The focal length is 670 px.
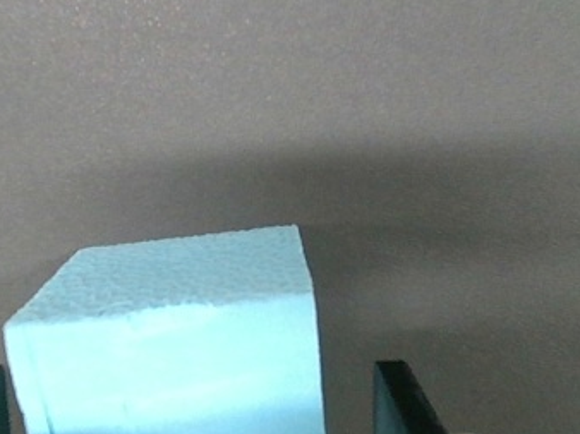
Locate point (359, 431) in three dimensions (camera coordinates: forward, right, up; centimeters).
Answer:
(19.0, 1.9, -5.8)

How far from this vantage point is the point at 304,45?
0.169 metres

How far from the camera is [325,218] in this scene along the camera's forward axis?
0.178 metres

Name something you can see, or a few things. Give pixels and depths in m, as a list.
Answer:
- block (170, 383): 0.118 m

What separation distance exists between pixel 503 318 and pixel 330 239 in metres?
0.051

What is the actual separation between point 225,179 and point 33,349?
0.073 meters

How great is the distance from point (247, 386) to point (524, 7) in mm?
119

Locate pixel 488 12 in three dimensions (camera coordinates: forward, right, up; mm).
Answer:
(170, 50, 52)

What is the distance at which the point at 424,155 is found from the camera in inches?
6.94

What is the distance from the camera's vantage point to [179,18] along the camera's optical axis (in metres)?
0.166

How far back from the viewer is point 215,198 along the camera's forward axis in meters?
0.175

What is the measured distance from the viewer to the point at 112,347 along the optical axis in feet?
0.379

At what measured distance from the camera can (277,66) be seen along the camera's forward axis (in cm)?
16.9

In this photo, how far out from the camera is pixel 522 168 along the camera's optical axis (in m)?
0.178

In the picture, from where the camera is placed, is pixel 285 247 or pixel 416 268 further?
pixel 416 268

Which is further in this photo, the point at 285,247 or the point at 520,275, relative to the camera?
the point at 520,275

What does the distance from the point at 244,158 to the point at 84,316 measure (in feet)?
0.232
